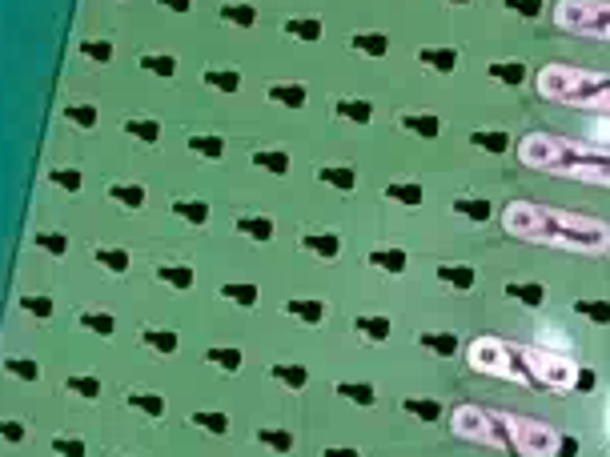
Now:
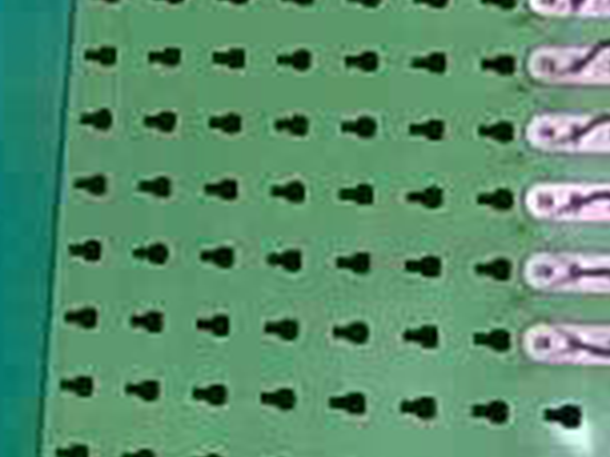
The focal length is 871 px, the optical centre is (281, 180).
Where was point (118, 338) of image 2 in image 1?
[111, 141]
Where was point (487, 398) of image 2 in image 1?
[455, 263]
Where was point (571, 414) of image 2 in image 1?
[533, 293]
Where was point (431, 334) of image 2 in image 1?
[414, 193]
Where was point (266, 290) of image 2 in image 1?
[264, 121]
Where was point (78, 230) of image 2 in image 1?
[91, 29]
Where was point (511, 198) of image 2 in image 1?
[523, 74]
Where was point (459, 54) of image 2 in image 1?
out of view
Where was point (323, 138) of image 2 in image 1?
out of view
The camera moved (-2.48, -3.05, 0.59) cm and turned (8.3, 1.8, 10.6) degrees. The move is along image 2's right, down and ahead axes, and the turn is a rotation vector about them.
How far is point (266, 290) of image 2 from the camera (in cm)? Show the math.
In image 1: (264, 121)
Lens distortion: small
With the camera's turn undone = (264, 121) rotated by (-8.3, -1.8, -10.6) degrees = (238, 253)
Parallax in y = 253 - 290 = -37 px
Pixels from centre = 253 - 180 = 73 px
Depth = (focal length × move down - pixels from centre × move ahead) / parallax = (871 × (-3.05) - 73 × 0.59) / (-37) = (-2656.55 - 43.07) / (-37) = -2699.62 / (-37) = 73.0 cm
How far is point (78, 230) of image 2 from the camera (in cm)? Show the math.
In image 1: (91, 29)
Lens distortion: small
With the camera's turn undone = (91, 29) rotated by (-8.3, -1.8, -10.6) degrees = (52, 195)
Parallax in y = 195 - 230 = -35 px
Pixels from centre = 195 - 180 = 15 px
Depth = (focal length × move down - pixels from centre × move ahead) / parallax = (871 × (-3.05) - 15 × 0.59) / (-35) = (-2656.55 - 8.85) / (-35) = -2665.4 / (-35) = 76.2 cm
